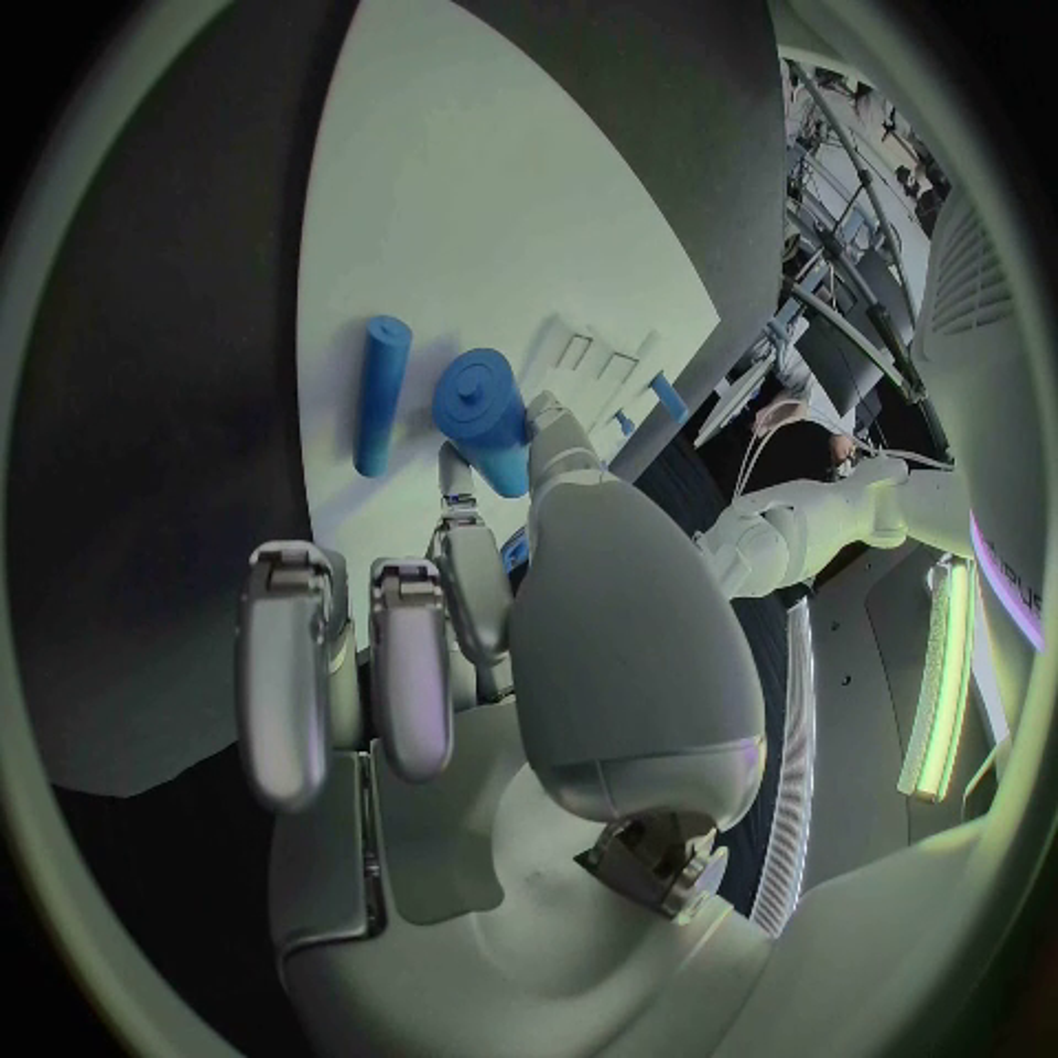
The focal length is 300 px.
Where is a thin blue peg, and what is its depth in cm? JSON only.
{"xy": [380, 395], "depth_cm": 8.6}
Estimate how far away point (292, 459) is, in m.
0.097
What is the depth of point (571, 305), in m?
0.133
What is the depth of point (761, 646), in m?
1.642
